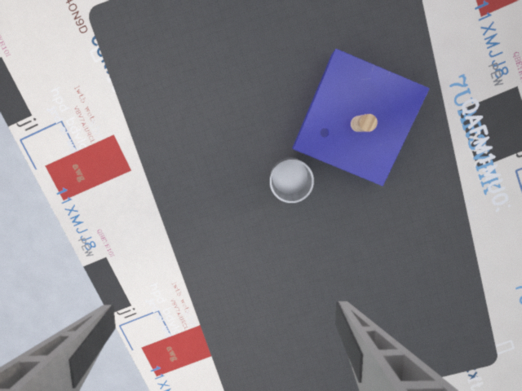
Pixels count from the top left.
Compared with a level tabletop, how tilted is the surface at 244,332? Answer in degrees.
0

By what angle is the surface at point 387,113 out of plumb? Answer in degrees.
90

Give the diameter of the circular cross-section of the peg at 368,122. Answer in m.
0.018

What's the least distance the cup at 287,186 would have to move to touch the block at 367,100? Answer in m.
0.009

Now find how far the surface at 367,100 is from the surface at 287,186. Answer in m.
0.136

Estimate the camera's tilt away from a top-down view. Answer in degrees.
10

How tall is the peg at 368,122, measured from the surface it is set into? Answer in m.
0.042

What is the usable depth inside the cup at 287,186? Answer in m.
0.043

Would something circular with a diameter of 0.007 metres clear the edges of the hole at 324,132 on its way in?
yes

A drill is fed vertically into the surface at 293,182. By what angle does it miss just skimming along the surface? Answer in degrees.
90

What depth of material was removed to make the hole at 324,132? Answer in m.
0.004

